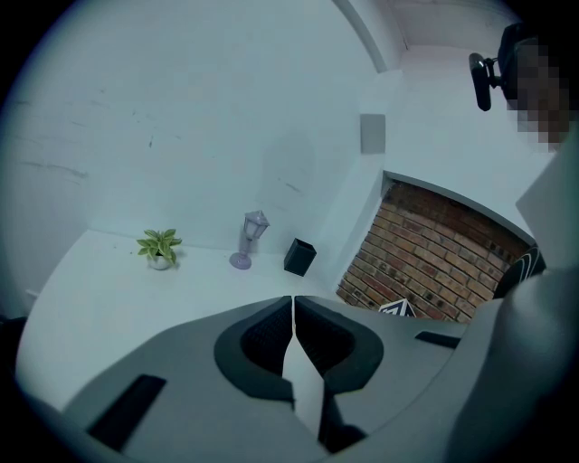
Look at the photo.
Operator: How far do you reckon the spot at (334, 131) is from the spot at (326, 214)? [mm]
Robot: roughly 424mm
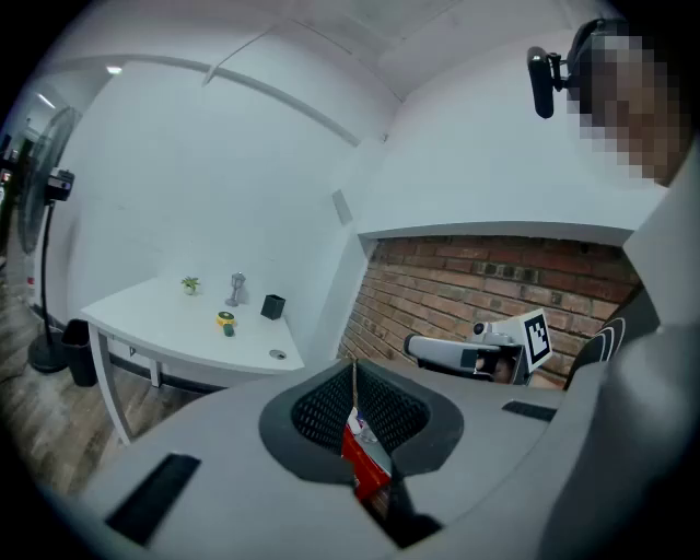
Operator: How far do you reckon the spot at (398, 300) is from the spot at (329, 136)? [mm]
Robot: roughly 1233mm
